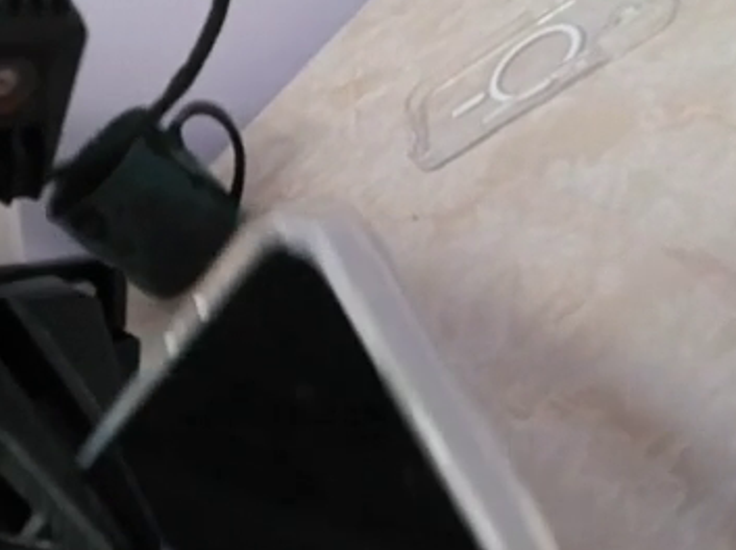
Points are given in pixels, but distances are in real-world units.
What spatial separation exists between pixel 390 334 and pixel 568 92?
38.4 centimetres

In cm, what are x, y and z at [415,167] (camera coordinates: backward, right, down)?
(-55.4, 2.5, -5.6)

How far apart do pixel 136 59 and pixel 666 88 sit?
41.8 cm

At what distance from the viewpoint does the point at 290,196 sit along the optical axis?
2.064ft

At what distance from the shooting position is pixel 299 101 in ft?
2.339

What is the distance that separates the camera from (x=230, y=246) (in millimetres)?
638

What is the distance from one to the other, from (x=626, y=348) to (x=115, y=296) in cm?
18.6

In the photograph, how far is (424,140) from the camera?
565mm

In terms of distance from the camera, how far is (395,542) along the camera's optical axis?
14.7 cm

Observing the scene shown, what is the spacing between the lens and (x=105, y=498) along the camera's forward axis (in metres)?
0.202

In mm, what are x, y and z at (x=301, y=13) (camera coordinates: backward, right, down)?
(-782, -49, -194)

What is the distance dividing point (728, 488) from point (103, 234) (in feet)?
1.341

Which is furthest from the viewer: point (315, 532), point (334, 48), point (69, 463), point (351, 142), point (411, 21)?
point (334, 48)

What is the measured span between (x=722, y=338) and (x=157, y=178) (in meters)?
0.362

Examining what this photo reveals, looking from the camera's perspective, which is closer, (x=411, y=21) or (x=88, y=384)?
(x=88, y=384)

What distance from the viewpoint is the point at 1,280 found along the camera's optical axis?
0.853 feet

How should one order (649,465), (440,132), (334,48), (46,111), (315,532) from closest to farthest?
(315,532)
(46,111)
(649,465)
(440,132)
(334,48)

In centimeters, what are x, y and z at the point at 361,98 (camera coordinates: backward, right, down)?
(-65.0, -0.4, -10.8)

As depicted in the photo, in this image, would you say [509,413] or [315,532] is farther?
[509,413]

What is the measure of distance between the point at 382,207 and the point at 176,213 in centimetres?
13.7

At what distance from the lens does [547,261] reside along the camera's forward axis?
43.4 centimetres

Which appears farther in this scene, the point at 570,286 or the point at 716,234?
the point at 570,286

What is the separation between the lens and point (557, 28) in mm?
551
